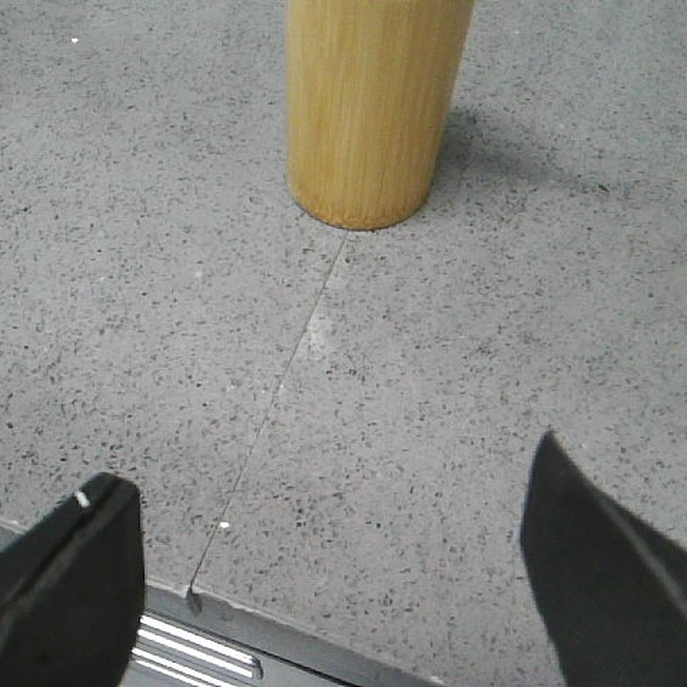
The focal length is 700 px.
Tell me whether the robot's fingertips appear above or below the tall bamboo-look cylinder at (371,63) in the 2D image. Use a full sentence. In the 2D image, the robot's fingertips are below the tall bamboo-look cylinder at (371,63).
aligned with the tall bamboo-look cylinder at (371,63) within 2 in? no
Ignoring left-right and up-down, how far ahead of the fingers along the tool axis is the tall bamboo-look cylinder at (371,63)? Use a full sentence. Along the tool axis, the tall bamboo-look cylinder at (371,63) sits beyond the tool tip by 210 mm.
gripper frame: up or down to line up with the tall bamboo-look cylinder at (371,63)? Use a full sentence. In the gripper's own frame, the vertical direction toward the tall bamboo-look cylinder at (371,63) is up.
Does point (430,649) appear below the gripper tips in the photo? Yes.
